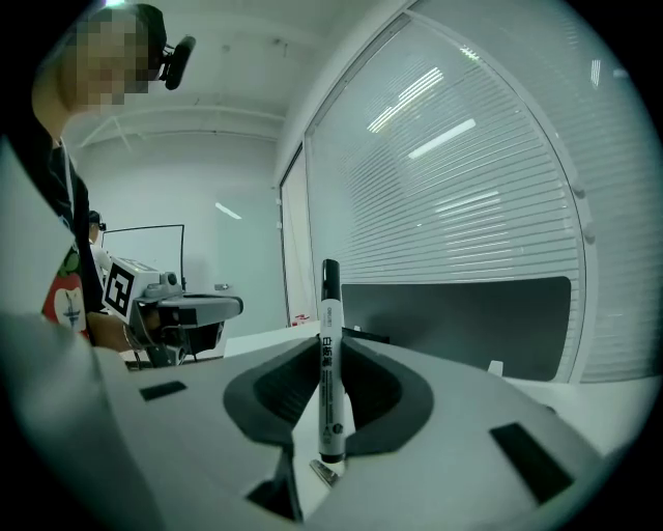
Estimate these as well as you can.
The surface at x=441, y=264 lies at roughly 399mm from the camera.
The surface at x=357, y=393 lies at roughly 83mm from the camera.
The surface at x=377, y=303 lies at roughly 575mm from the camera.
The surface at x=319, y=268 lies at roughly 1047mm from the camera.
